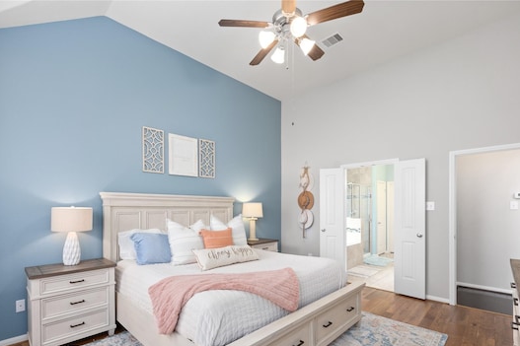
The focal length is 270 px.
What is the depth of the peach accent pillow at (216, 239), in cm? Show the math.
Opposite edges: (202, 239), (232, 237)
Real size ~ 35.7 cm
Size in the image = sqrt((232 - 202)**2 + (239 - 237)**2) = 30 px
Depth = focal length * real size / size in the image = 270 * 35.7 / 30 = 321.3 cm
